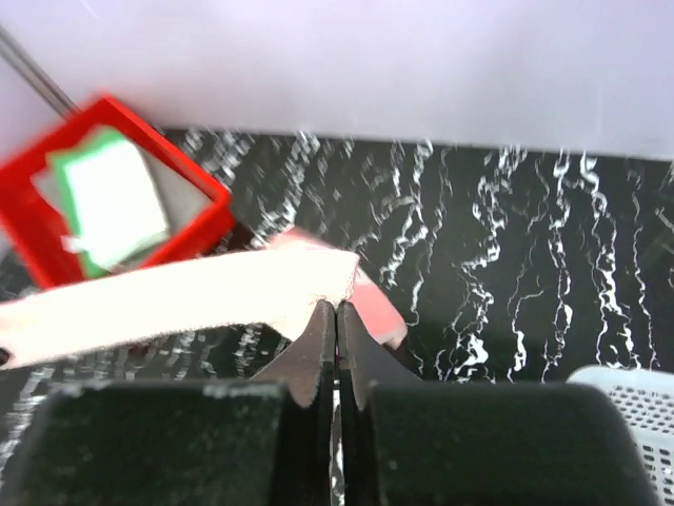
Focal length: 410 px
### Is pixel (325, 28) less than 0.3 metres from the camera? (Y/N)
N

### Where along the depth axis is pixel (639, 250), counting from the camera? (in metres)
0.561 metres

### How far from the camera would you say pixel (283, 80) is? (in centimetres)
67.4 centimetres

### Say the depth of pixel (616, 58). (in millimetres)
511 millimetres

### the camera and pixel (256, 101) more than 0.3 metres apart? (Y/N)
Y

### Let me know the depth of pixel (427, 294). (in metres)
0.581 metres

